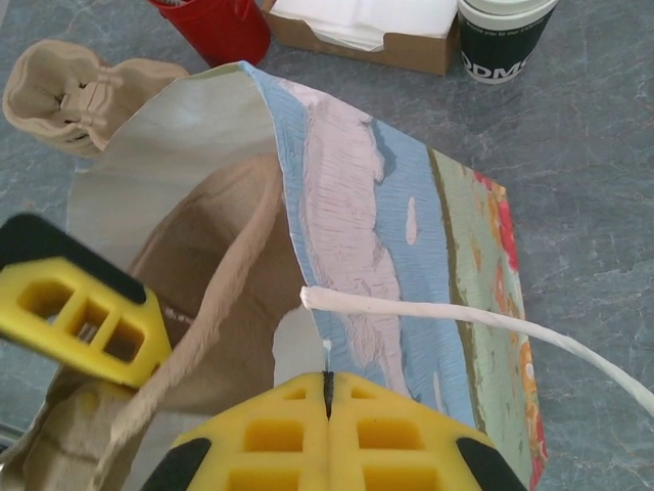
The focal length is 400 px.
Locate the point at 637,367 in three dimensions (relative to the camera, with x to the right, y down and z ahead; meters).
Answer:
(0.253, 0.104, 0.327)

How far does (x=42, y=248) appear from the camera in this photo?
0.337ft

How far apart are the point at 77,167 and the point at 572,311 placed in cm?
60.5

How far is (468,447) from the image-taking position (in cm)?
6.0

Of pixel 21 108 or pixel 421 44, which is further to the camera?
pixel 21 108

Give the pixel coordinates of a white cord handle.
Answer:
(460, 317)

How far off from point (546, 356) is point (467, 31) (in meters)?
0.290

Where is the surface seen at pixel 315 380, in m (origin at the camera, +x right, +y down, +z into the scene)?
(-0.003, 0.029, 0.084)

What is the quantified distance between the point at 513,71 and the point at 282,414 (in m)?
0.413

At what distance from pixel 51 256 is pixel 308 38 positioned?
1.362ft

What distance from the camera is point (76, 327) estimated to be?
109mm

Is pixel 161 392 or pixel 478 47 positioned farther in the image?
pixel 478 47

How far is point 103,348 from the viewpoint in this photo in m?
0.110

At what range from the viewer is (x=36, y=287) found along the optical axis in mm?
102

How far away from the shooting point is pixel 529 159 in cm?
38.1

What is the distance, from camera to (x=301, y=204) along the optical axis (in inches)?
4.05

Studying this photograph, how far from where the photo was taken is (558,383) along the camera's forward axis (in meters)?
0.339

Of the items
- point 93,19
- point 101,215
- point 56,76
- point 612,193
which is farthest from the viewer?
point 93,19

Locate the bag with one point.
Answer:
(347, 205)
